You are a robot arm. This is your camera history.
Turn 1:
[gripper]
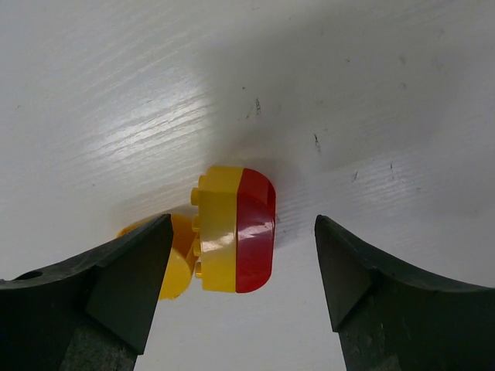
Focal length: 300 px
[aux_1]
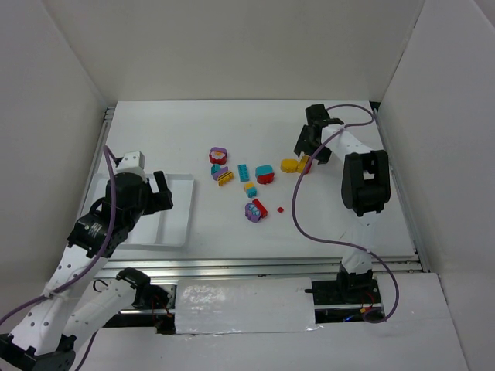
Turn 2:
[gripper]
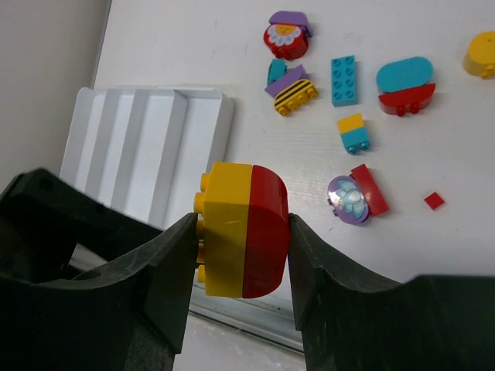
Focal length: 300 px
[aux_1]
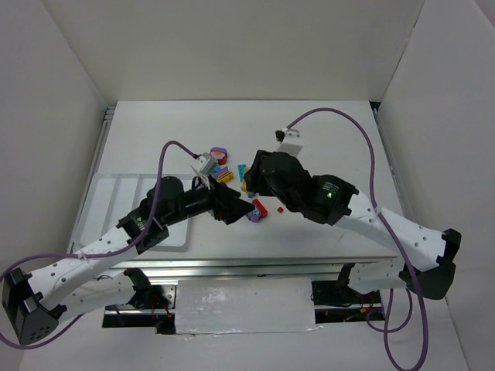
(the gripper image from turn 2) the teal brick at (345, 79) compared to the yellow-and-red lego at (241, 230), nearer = the yellow-and-red lego
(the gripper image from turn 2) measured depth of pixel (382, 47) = 41.2 cm
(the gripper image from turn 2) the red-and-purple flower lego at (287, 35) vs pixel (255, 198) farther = the red-and-purple flower lego at (287, 35)
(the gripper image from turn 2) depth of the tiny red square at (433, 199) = 35.7 cm
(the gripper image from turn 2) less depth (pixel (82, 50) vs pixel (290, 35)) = pixel (290, 35)
